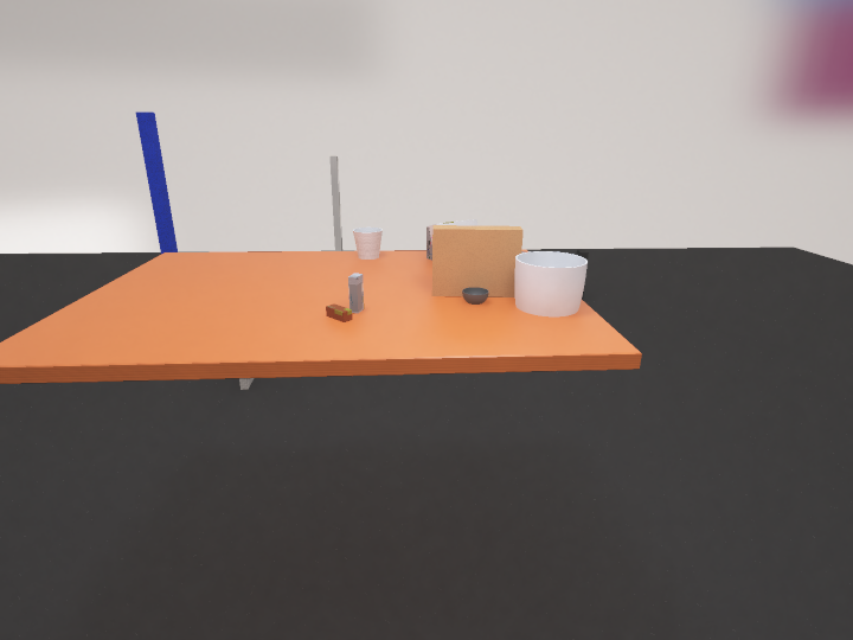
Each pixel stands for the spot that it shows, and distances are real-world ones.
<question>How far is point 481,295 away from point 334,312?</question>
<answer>~28.9 centimetres</answer>
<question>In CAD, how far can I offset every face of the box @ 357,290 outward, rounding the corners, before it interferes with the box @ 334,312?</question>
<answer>~2.2 centimetres</answer>
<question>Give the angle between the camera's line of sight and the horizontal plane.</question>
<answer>~21 degrees</answer>
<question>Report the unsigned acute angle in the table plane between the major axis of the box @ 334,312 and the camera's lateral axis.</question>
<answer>~41 degrees</answer>
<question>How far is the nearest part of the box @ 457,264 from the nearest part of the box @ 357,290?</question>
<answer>~15.7 centimetres</answer>
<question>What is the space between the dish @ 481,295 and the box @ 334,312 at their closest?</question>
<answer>~23.2 centimetres</answer>
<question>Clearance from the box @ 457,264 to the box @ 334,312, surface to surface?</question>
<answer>~20.6 centimetres</answer>
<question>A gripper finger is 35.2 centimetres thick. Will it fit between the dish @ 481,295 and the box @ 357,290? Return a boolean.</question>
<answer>False</answer>
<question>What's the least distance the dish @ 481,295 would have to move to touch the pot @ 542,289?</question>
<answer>~5.1 centimetres</answer>
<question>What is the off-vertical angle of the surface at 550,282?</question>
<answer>~1 degree</answer>
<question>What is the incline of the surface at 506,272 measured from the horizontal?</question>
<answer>~90 degrees</answer>
